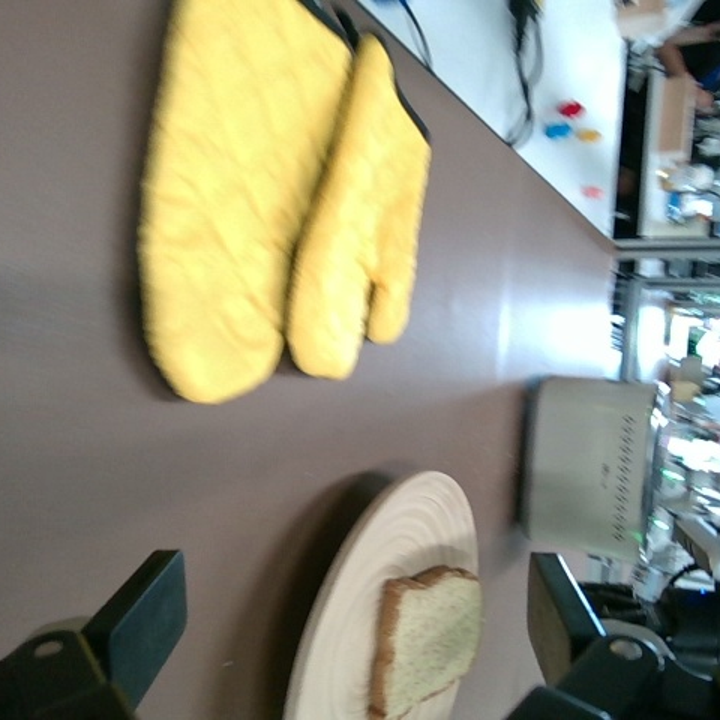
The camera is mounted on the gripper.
Can you confirm the bread at pixel (429, 615) lies to the right of the end effector? (Y/N)
=> Y
Is the target, the plate at pixel (416, 525), left or right of where the fingers are?
=> right
remaining end effector advance to the plate at pixel (416, 525)?
=> approx. 0.317 meters
Report the depth value at the bread at pixel (429, 615).
=> approx. 0.494 meters
